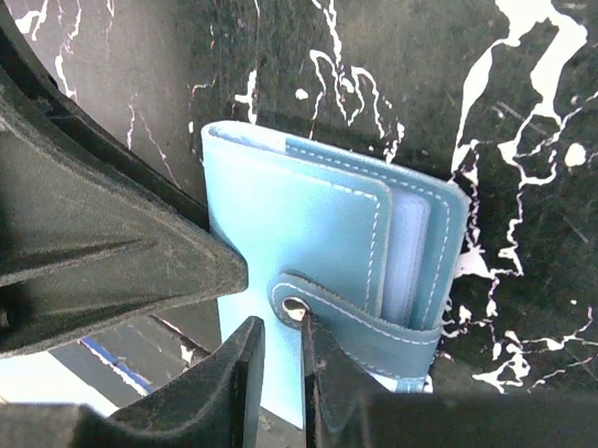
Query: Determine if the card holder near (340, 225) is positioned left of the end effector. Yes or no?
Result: no
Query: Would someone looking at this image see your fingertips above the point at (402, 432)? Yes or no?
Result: yes
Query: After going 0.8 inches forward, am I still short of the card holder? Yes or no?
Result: no
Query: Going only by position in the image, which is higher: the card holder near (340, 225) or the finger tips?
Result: the card holder near (340, 225)
